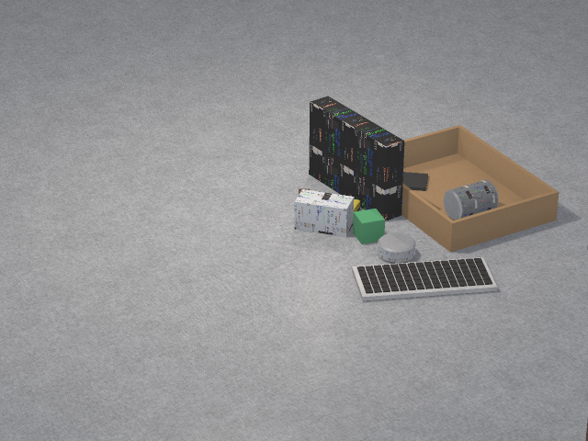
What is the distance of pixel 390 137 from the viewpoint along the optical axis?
4677mm

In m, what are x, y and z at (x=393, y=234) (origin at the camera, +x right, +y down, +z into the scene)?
(0.226, 0.032, 4.609)

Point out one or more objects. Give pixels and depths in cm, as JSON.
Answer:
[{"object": "can", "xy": [396, 247], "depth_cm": 455.8}, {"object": "box", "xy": [356, 157], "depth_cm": 474.6}]

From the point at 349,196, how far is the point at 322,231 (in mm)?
102

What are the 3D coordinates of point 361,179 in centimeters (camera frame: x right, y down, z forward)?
(15.8, -9.5, 475.4)

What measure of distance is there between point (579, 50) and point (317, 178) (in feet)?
3.47

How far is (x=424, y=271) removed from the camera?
177.29 inches

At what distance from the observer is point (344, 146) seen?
4774 mm

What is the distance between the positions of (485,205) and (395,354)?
62.1 cm

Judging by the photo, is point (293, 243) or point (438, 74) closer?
point (293, 243)

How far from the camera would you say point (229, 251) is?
460.7 cm

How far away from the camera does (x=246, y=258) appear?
15.024 ft

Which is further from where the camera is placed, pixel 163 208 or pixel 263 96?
pixel 263 96

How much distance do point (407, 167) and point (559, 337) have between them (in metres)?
0.81

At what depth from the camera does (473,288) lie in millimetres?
4450

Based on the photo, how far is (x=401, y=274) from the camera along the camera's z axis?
4498 millimetres

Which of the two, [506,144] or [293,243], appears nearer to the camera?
[293,243]

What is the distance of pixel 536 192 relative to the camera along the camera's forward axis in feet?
15.66
